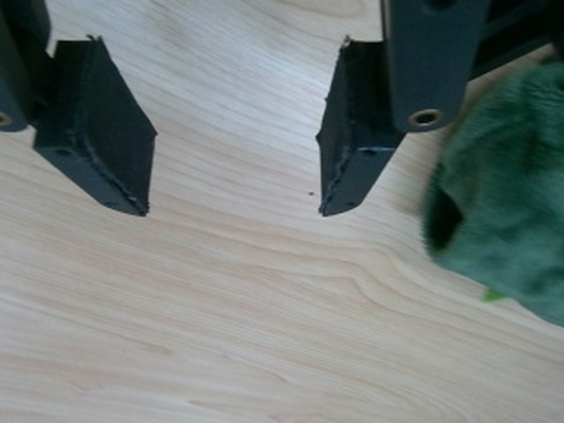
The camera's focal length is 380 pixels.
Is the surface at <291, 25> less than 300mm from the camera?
yes
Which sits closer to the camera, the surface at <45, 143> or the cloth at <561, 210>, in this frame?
the surface at <45, 143>
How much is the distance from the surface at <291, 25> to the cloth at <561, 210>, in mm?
approximately 128mm
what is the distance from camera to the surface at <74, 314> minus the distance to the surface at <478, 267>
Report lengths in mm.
approximately 42mm
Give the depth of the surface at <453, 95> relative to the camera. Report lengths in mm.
approximately 63mm
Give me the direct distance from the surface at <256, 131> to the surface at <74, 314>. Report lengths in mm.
approximately 152mm
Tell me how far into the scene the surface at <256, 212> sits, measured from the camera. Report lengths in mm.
approximately 189mm
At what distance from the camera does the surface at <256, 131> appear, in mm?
approximately 163mm
